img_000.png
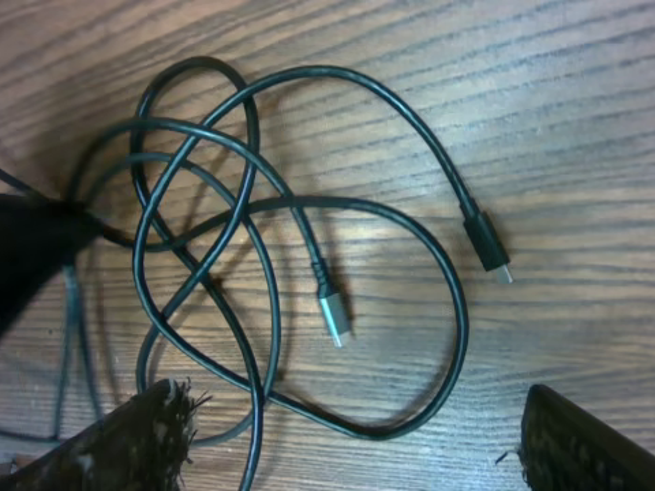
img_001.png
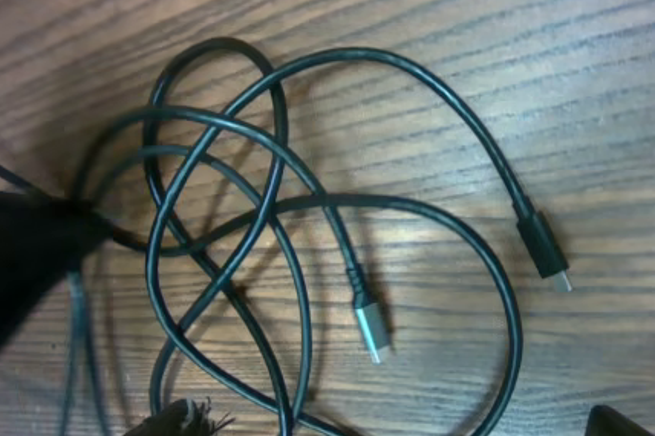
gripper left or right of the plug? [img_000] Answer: left
